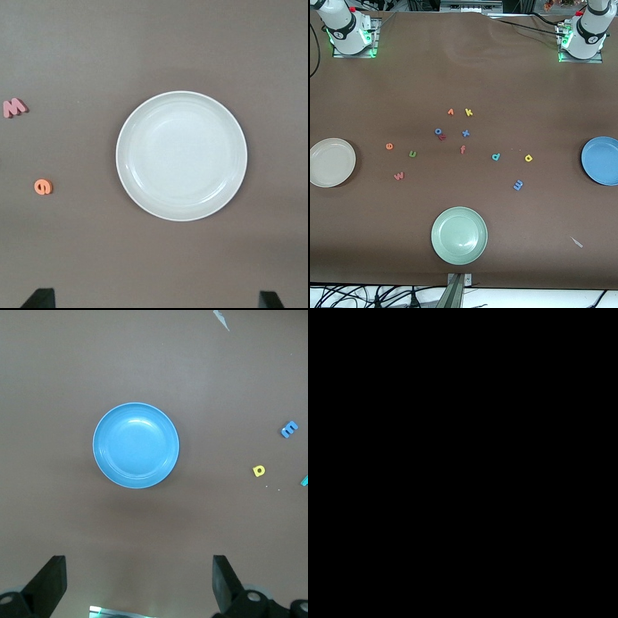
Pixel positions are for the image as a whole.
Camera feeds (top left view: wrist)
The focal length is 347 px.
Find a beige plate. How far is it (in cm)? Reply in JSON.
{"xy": [180, 156], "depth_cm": 54.2}
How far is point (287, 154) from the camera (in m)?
0.541
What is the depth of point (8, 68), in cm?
52.7
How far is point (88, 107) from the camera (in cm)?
53.5
